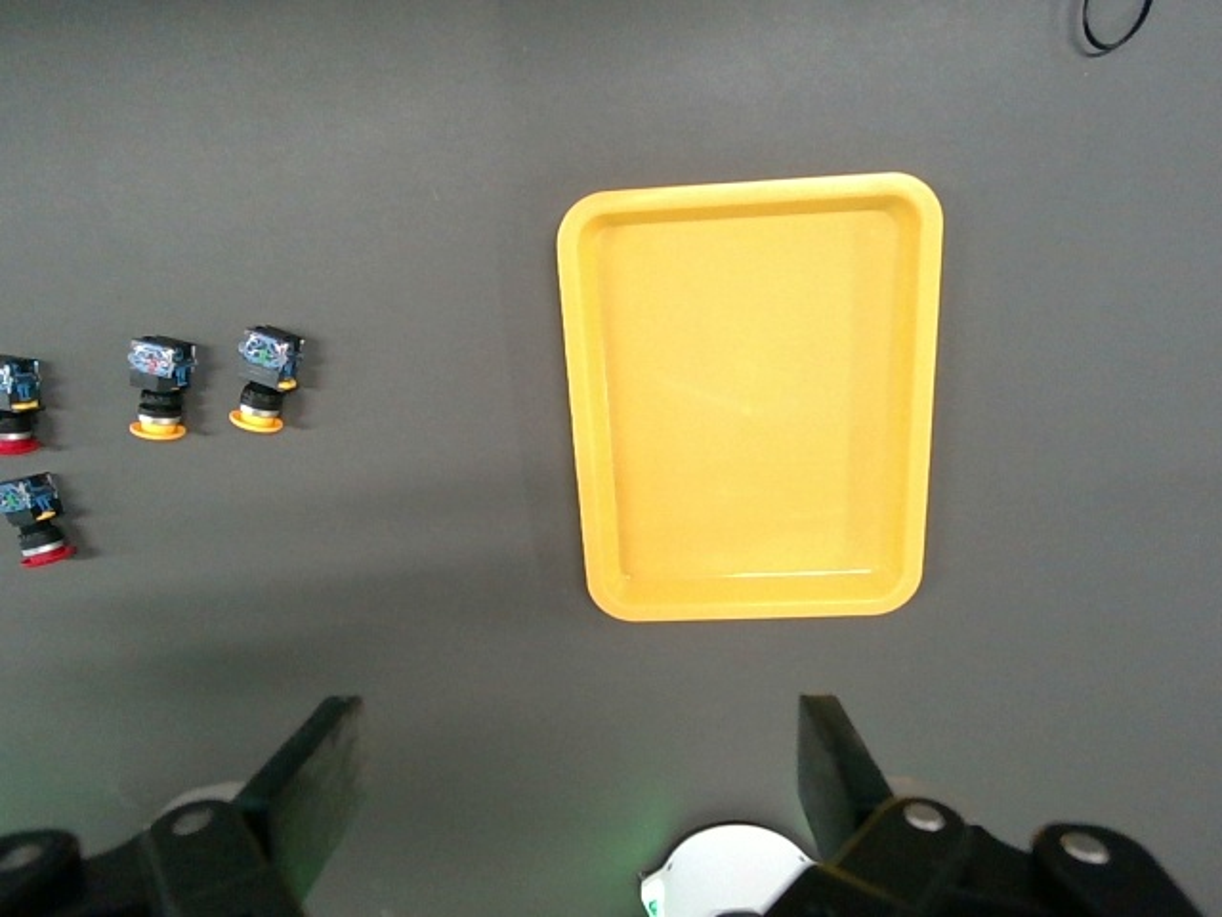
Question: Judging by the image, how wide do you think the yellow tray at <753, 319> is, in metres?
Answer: 0.265m.

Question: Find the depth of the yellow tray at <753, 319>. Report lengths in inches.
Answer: 21.8in.

